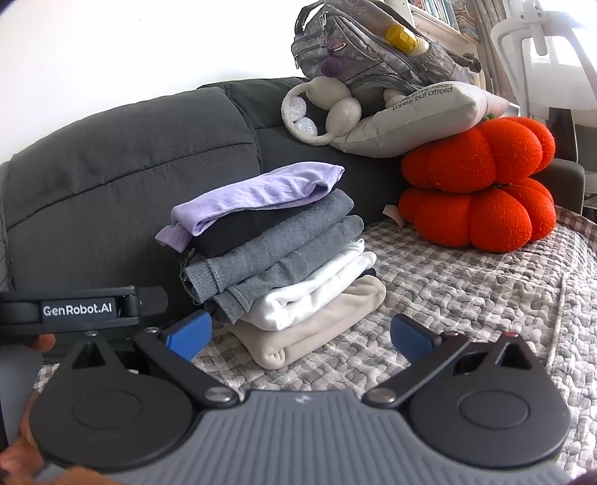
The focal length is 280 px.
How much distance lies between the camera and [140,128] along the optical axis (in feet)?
1.456

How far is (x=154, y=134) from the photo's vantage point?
17.84 inches

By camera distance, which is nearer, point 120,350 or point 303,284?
point 120,350

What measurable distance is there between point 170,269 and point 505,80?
6.720 ft

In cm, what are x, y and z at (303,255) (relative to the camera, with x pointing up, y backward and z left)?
(-0.9, -31.6, -0.4)

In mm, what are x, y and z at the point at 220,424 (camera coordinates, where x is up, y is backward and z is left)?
(-37, -48, 17)

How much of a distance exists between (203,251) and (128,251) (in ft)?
0.706

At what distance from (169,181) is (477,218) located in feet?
1.817

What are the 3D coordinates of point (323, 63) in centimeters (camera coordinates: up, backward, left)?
(38.9, -49.1, -5.0)

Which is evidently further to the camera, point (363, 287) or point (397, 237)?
point (397, 237)

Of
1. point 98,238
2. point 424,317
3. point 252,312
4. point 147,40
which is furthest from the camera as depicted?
point 147,40

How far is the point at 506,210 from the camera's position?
1.278ft

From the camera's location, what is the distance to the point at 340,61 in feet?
1.572

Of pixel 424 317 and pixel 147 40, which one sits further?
pixel 147 40

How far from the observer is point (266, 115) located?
595mm

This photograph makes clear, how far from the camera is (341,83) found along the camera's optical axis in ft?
1.814

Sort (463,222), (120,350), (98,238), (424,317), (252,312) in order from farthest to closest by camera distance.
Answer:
(463,222)
(98,238)
(424,317)
(252,312)
(120,350)

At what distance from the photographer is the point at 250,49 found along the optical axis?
0.710 meters

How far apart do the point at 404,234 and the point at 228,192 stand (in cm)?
42.6

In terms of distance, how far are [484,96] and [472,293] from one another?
1.295 ft

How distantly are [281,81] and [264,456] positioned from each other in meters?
0.782

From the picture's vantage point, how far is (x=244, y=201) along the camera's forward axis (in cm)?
26.7

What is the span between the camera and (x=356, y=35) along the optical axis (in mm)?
436
